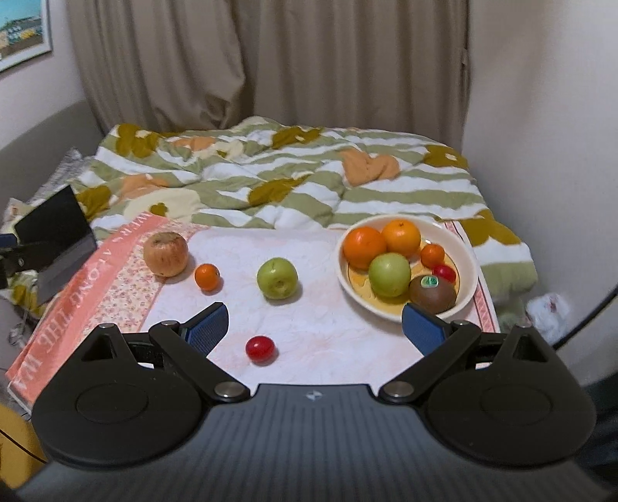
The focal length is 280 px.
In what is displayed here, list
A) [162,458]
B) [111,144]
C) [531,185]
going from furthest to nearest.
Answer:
[111,144] → [531,185] → [162,458]

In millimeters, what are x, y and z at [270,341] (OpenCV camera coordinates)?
(-46, 114, 300)

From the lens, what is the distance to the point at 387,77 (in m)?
1.244

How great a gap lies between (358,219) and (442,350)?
0.734m

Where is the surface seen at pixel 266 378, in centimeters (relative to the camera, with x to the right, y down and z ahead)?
(-5.1, 15.4, 28.8)

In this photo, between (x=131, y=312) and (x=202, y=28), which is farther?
(x=202, y=28)

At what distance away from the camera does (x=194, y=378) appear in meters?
0.061

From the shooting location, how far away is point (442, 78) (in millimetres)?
1187

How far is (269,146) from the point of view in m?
1.187

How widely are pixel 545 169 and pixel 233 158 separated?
114.9cm

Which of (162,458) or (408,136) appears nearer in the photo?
(162,458)

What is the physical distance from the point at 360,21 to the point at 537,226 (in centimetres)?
114.1

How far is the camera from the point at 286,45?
3.903ft

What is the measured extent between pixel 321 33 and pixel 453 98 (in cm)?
71.7

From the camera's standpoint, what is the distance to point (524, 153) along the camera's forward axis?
76.1 cm

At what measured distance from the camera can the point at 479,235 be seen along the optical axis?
1.871ft

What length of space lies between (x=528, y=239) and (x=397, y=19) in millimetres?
1108

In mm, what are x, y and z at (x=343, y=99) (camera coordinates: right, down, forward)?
(157, -704, 1354)

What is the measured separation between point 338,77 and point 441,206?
0.881 meters

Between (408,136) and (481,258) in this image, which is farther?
(408,136)

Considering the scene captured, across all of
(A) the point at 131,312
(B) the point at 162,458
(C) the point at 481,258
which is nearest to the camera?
(B) the point at 162,458

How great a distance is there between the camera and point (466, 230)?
59.7 cm

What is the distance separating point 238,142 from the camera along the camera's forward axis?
115.6 centimetres
